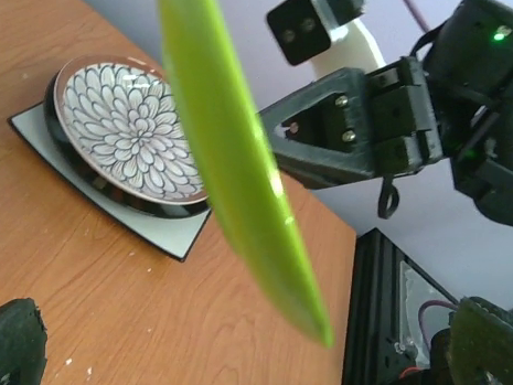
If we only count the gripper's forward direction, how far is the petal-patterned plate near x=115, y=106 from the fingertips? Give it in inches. Roughly 15.9in.
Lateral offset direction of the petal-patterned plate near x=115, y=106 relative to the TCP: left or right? Left.
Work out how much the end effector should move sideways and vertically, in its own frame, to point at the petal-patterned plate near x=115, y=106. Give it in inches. 5.8in left / 2.8in down.
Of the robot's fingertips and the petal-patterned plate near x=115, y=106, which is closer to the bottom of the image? The robot's fingertips.
